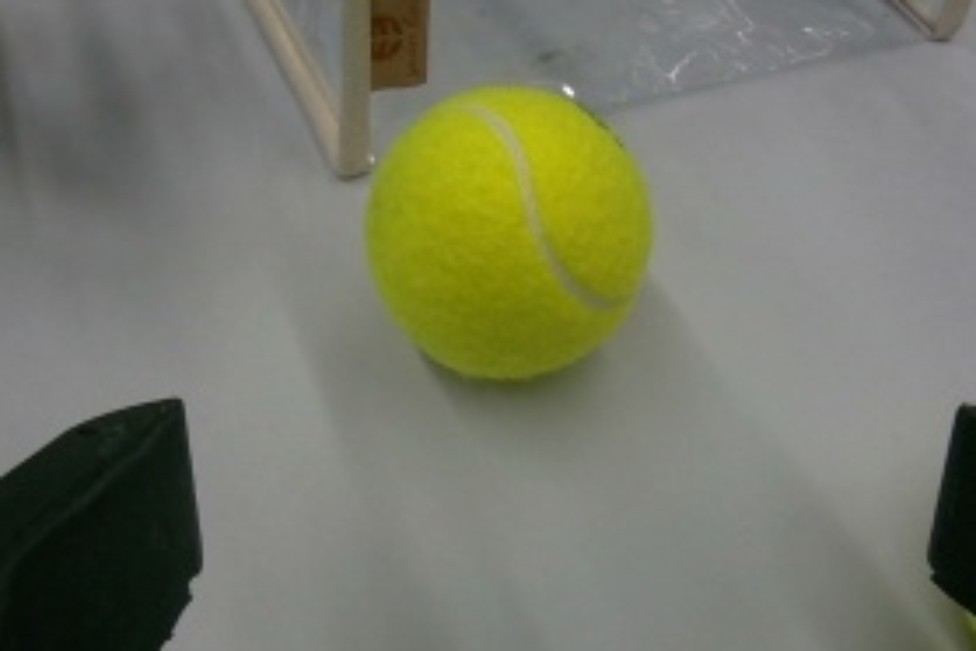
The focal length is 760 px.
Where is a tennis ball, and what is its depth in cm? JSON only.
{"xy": [508, 208], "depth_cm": 15.0}
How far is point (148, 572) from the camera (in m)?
0.075
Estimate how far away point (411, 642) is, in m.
0.161
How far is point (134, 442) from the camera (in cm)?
7.6
